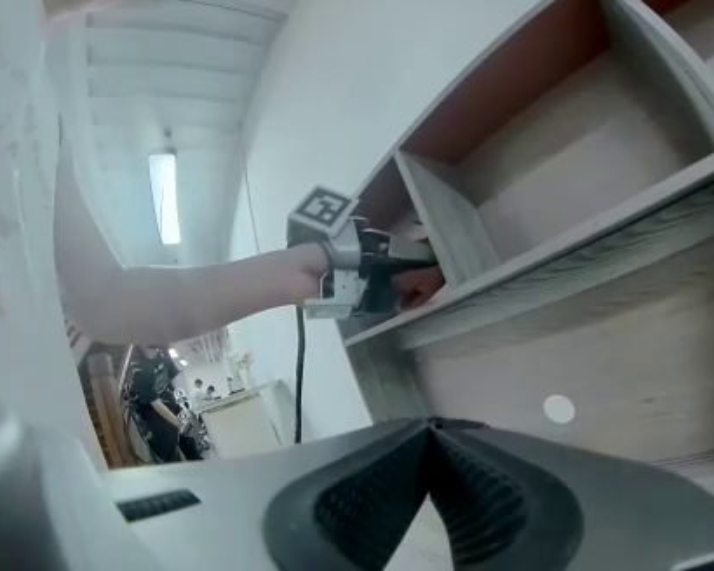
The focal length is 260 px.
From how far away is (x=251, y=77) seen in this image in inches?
62.13

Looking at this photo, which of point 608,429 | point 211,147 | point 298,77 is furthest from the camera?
point 211,147

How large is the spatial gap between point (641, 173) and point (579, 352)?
9.96 inches

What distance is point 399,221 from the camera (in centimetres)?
54.3

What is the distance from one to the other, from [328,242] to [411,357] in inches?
14.55

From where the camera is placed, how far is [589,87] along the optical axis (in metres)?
0.20

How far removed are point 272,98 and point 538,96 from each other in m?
1.44

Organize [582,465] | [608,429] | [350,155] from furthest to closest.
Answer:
[350,155], [608,429], [582,465]

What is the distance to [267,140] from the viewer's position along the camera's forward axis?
1353 millimetres

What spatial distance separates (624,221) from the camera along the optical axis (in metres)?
0.15

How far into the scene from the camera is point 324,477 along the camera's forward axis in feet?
0.22

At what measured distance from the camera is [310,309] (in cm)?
31.5

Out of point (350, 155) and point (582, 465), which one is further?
point (350, 155)

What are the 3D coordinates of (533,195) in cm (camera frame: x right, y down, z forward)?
(24.1, -13.0, 30.0)

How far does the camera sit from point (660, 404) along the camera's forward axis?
0.17 metres

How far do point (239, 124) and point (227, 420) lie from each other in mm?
2056

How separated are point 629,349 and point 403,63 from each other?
693 millimetres

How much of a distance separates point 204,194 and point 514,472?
308.2 cm

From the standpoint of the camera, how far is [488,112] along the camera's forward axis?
29.0cm

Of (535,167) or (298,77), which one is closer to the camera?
(535,167)

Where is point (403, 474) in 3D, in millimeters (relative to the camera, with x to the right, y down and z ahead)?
(14, 71, 85)

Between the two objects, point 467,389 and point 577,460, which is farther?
point 467,389

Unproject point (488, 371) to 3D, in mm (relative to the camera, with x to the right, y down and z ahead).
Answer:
(224, 154, 405)
